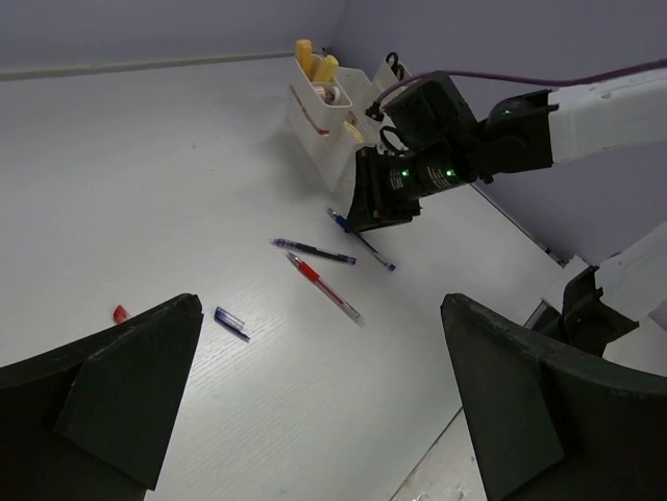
Prompt: pixel (139, 347) further than 14 cm from cam
Answer in JSON.
Response: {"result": false}

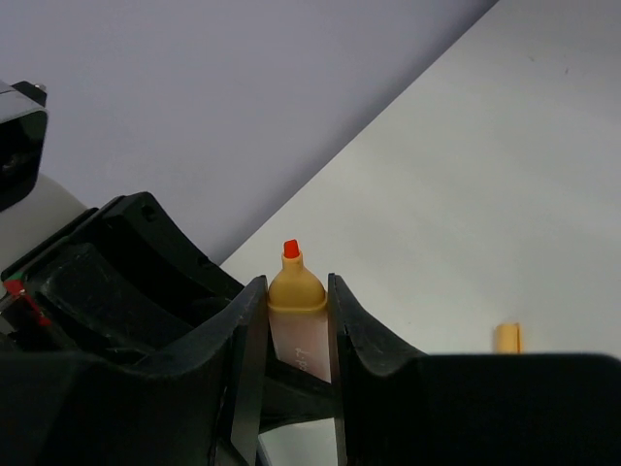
Prompt: pixel (388, 149) further than 120 cm from cam
Answer in JSON.
Response: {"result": false}

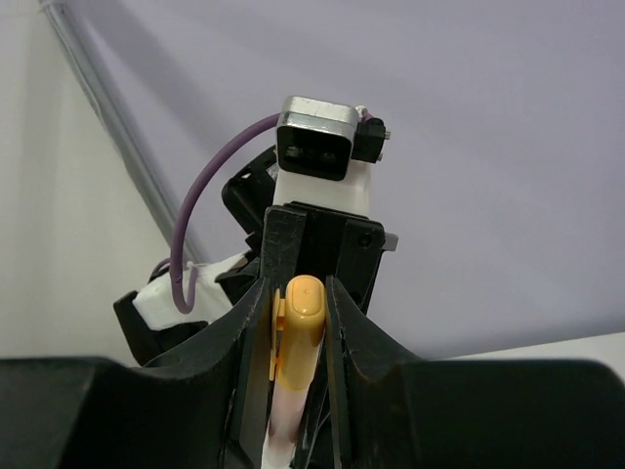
Prompt: pixel (2, 202) further than 32 cm from cam
Answer in JSON.
Response: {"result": true}

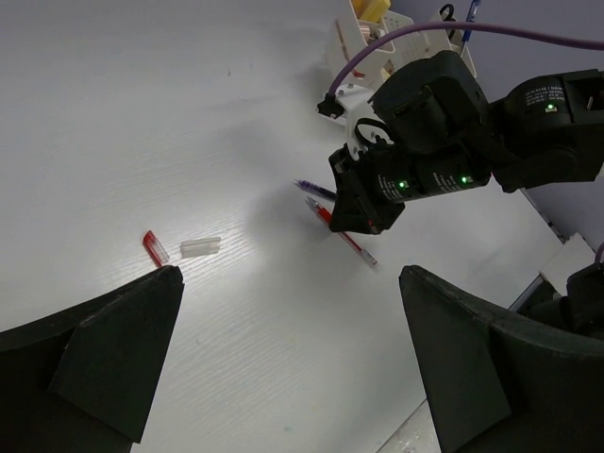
Prompt: pixel (240, 67) further than 100 cm from cam
Answer in JSON.
Response: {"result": false}

